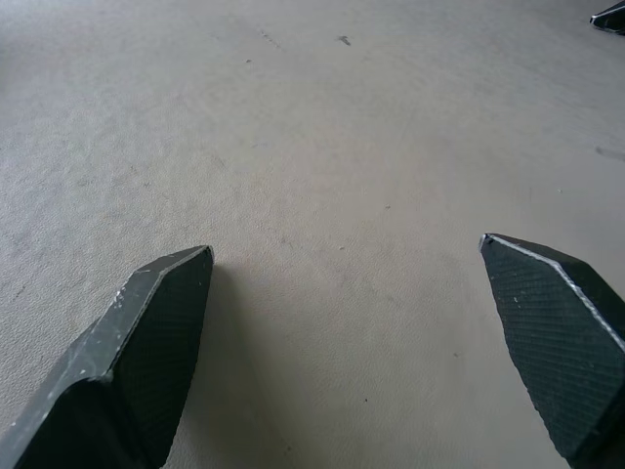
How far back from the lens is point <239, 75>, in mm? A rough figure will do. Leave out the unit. 162
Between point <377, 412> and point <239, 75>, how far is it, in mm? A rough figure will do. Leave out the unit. 139
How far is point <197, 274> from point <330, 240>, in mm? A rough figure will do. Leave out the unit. 43
